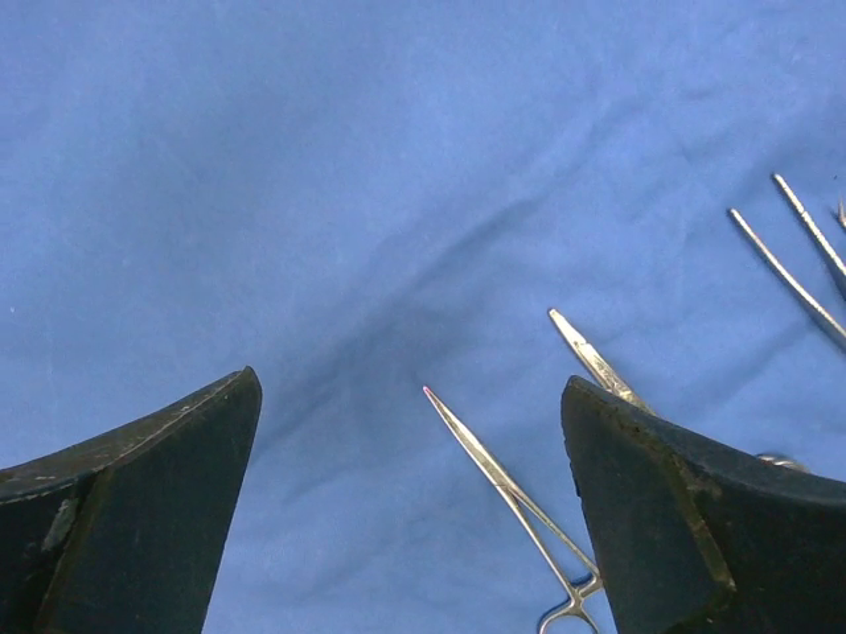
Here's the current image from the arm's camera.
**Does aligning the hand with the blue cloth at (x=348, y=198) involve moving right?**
no

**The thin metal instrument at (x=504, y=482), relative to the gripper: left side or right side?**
With respect to the fingers, the thin metal instrument at (x=504, y=482) is located on the right.

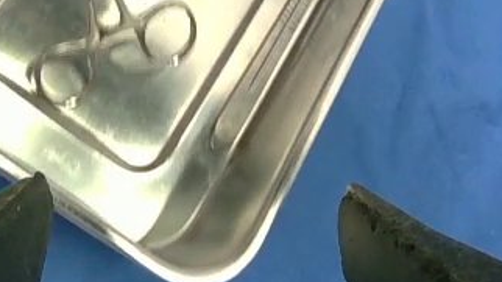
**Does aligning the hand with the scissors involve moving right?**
no

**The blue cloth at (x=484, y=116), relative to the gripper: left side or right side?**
With respect to the fingers, the blue cloth is located on the right.

